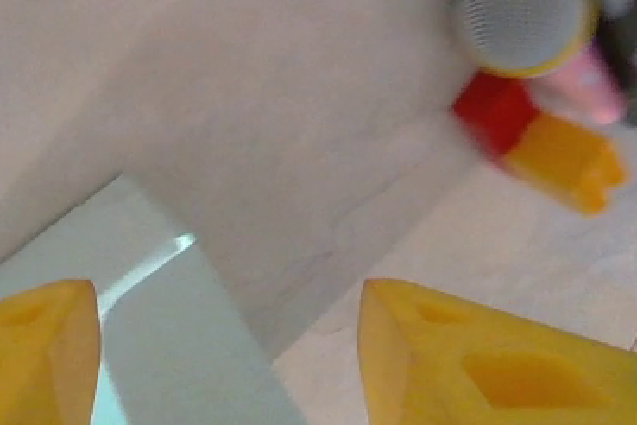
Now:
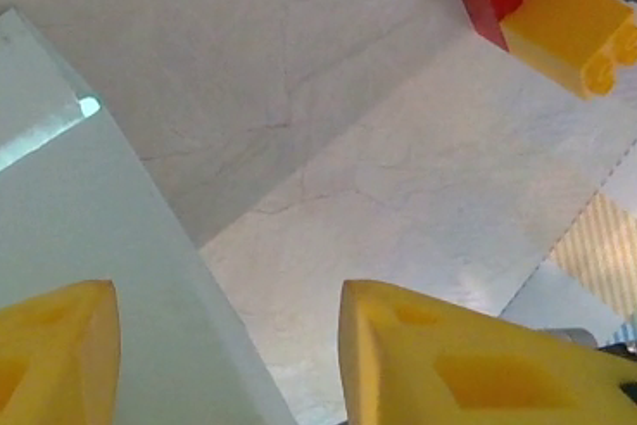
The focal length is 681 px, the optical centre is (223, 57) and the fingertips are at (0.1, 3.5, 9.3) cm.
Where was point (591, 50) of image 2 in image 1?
[576, 174]
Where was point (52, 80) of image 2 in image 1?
[155, 223]
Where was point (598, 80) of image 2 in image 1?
[594, 199]
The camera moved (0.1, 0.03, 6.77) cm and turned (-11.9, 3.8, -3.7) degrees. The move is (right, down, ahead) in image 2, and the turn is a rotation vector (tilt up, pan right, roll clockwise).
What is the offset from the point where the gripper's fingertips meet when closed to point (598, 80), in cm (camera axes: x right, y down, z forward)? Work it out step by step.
In image 1: (594, 199)
Lens distortion: small
With the camera's turn undone = (594, 199) rotated by (11.9, -3.8, 3.7) degrees = (525, 74)
Disparity in x = 525 - 598 = -73 px
Pixels from centre = 525 - 223 = 302 px
Depth = (focal length * move right - pixels from centre * move ahead) / disparity = (681 * 0.1 - 302 * 6.77) / (-73) = (68.1 - 2044.54) / (-73) = -1976.44 / (-73) = 27.1 cm
Right of the camera = (x - centre x) * depth / focal length = (598 - 223) * 27.1 / 681 = 14.9 cm
Down from the camera = (y - centre y) * depth / focal length = (80 - 57) * 27.1 / 681 = 0.9 cm
Offset = (right, down, depth) - fingertips = (14.9, 0.9, 27.1) - (0.1, 3.5, 9.3) = (14.8, -2.6, 17.8) cm
Between the fingers? no
